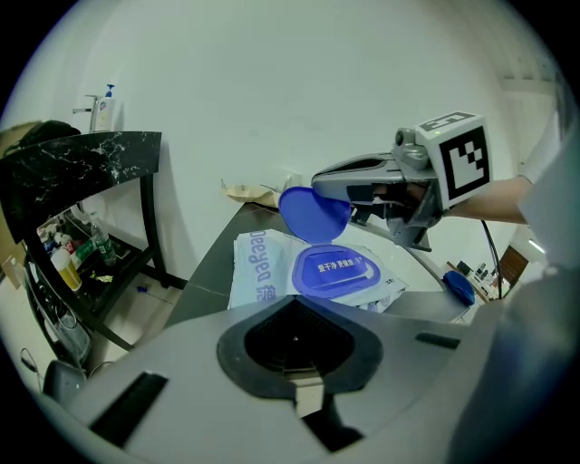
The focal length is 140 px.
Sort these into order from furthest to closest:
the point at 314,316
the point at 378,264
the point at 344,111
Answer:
the point at 344,111 → the point at 378,264 → the point at 314,316

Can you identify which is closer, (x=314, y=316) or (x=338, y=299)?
(x=314, y=316)

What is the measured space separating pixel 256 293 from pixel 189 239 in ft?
2.038

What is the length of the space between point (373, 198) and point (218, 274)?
0.550 ft

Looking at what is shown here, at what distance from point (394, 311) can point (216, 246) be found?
9.44 inches

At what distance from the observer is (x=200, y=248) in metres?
0.563

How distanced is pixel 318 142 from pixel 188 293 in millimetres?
494

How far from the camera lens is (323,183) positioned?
0.153 meters

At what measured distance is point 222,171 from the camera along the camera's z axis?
1.385 ft

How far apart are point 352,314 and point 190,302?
109mm

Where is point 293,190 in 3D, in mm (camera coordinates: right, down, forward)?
(2, -52, 173)

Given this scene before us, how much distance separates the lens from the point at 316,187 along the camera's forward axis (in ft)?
0.532

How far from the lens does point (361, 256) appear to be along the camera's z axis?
0.539ft

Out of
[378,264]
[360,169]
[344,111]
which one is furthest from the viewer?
[344,111]

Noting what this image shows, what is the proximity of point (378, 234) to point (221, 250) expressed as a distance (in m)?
0.563

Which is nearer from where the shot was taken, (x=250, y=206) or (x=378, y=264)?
(x=378, y=264)

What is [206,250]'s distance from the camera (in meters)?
0.568

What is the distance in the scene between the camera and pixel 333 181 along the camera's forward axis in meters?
0.143

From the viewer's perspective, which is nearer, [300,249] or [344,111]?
[300,249]

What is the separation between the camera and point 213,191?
452 mm

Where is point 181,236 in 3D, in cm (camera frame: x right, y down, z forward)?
(-49.7, 2.6, 52.3)

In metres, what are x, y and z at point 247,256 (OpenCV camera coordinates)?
(-0.039, 0.023, 0.117)

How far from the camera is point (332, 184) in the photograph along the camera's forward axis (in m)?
0.145
